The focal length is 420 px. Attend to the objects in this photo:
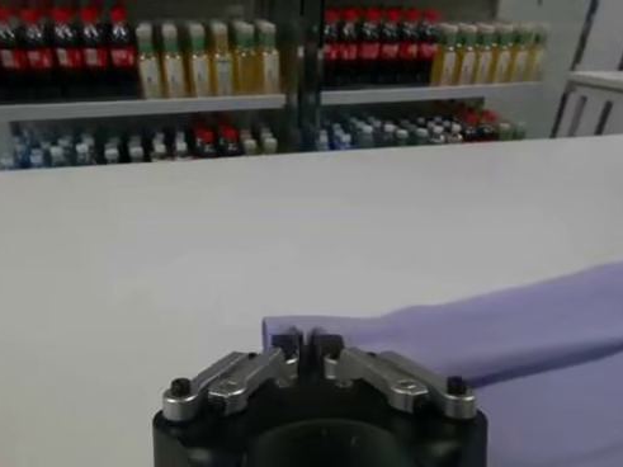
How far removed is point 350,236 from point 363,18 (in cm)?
118.5

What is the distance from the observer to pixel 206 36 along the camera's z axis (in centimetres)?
121.7

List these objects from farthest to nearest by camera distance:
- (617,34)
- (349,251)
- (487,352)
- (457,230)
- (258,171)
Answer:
(617,34) > (258,171) > (457,230) > (349,251) > (487,352)

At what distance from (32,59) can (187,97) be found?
0.413 metres

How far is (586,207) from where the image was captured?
464 mm

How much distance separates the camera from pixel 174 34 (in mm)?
1164

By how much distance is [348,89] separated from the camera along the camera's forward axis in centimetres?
136.6

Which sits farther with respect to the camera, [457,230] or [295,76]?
[295,76]

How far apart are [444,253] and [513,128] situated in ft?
4.891

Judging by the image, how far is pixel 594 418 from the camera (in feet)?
0.761

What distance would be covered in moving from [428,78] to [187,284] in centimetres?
140.1

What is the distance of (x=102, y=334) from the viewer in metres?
0.258

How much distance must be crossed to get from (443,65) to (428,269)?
1307 mm

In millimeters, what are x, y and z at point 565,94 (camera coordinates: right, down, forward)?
(878, -481, 1522)

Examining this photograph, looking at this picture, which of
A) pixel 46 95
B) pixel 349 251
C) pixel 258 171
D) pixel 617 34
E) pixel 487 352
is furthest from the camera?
pixel 617 34

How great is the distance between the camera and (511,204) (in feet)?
1.517

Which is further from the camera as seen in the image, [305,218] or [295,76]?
[295,76]

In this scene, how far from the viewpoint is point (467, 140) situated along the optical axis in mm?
1581

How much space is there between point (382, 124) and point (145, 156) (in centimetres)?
84.6

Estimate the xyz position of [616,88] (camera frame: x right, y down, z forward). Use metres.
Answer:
(0.900, -0.430, 1.312)

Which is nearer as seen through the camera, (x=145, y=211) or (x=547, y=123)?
(x=145, y=211)

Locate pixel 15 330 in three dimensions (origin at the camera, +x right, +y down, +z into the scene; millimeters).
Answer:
(-192, 63, 255)

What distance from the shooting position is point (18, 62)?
3.456ft
